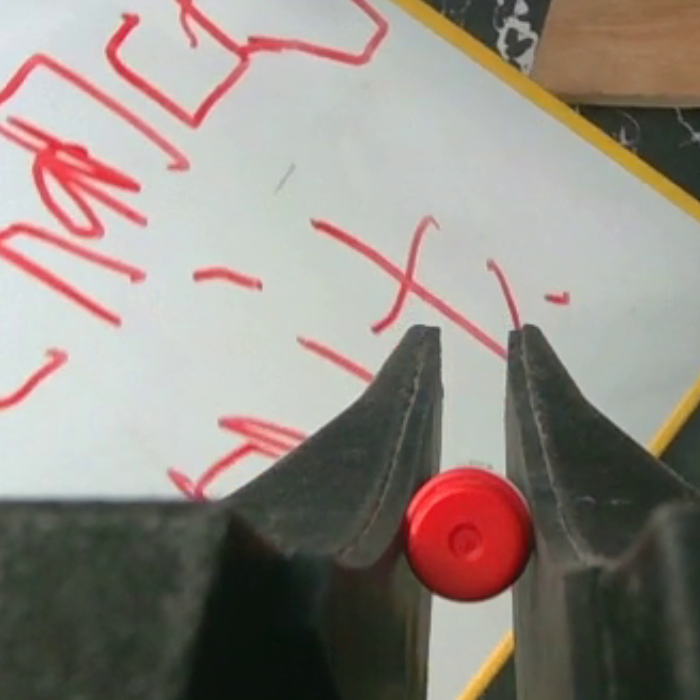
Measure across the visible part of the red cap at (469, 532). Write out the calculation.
Physical size ≈ 1.3 cm
Opposite edges: (469, 468), (469, 600)
Size in the image = 600 - 468 = 132 px
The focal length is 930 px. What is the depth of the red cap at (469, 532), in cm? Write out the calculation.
Distance from the camera = focal length · physical size / size in the image = 930 · 1.3 / 132 = 9.2 cm
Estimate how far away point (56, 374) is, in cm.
29.5
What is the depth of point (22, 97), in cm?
27.2
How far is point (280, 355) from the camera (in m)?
0.31
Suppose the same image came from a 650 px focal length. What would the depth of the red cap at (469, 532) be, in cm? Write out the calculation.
Distance from the camera = focal length · physical size / size in the image = 650 · 1.3 / 132 = 6.4 cm
